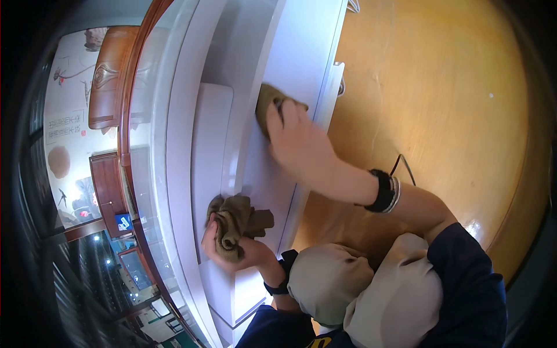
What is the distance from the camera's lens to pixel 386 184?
9.15 inches

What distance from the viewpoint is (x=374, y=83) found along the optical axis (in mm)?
421

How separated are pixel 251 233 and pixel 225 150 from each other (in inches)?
4.89

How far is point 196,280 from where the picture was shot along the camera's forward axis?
0.248 metres

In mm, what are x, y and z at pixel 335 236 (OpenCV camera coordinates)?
(155, 197, 586)

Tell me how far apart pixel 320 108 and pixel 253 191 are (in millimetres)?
213

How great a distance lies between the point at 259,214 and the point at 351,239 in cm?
41.3

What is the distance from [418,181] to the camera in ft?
1.297

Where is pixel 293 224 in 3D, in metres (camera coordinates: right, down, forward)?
(0.008, 0.116, 0.456)

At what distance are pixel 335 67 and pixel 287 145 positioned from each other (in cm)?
23.7

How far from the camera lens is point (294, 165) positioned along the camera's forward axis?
224 millimetres

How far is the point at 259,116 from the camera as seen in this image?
215 millimetres

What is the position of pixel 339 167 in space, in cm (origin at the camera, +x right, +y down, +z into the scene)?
(6.2, -1.6, 22.5)

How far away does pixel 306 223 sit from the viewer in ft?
2.169

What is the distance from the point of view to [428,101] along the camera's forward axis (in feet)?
1.174

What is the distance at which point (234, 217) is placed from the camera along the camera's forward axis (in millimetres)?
223
